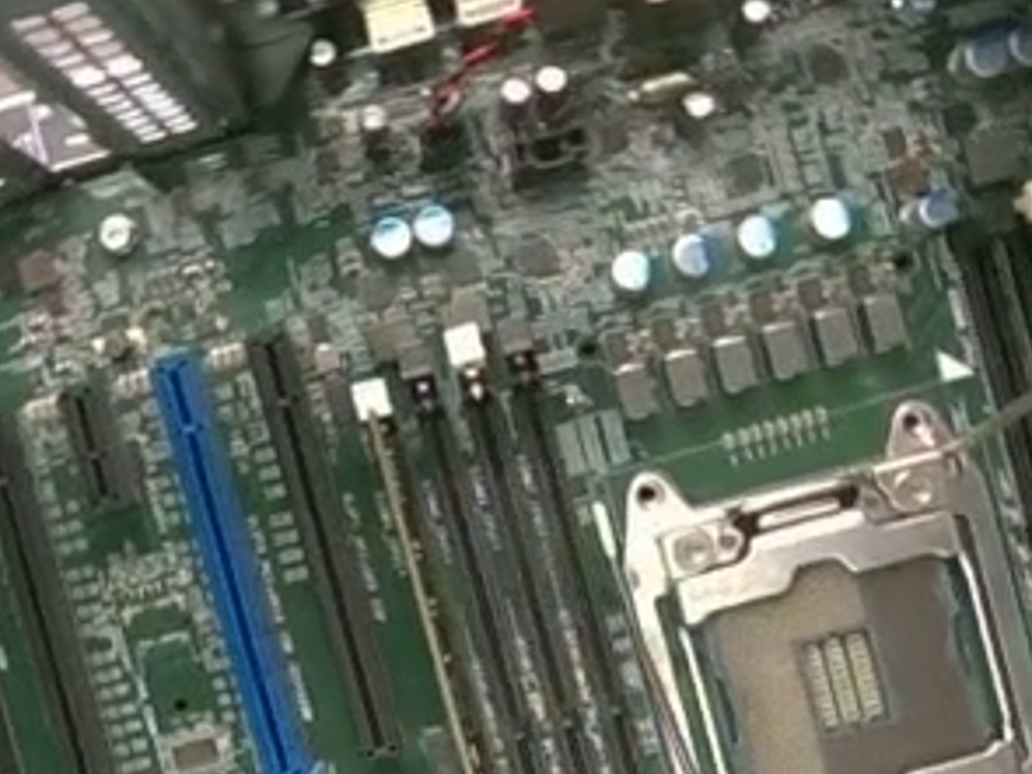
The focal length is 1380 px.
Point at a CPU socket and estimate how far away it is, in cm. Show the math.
Pixel: (834, 618)
Endpoints: (672, 719), (1025, 627)
Size in pixels = sqrt((1025 - 672)**2 + (719 - 627)**2) = 365 px
Real size ~ 7.5 cm
Depth = focal length * real size / size in pixels = 1380 * 7.5 / 365 = 28.4 cm
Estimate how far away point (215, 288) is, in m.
0.290
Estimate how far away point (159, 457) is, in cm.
29.2
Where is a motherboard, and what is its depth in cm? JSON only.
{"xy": [669, 485], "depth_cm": 28.5}
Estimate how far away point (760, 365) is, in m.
0.283
